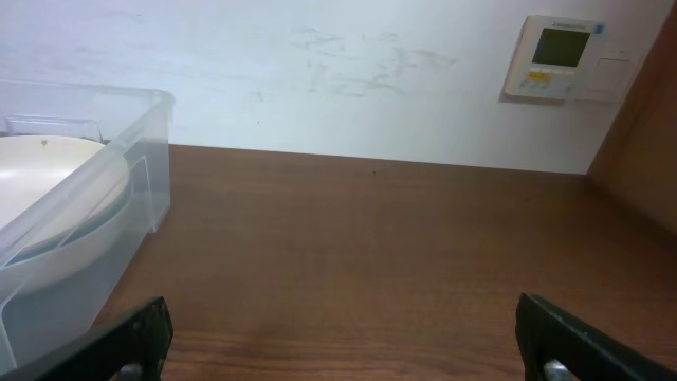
Q: what is distance of pixel (403, 355) to the camera
A: 28.1 cm
Q: what is distance of pixel (172, 186) to the camera
A: 47.8 cm
Q: what is distance of pixel (246, 297) to the camera
A: 31.7 cm
Q: what is distance of pixel (128, 22) to the camera
A: 51.5 cm
Q: what is distance of pixel (494, 203) to the camera
A: 53.4 cm
Q: what is distance of pixel (32, 345) to the camera
A: 21.1 cm
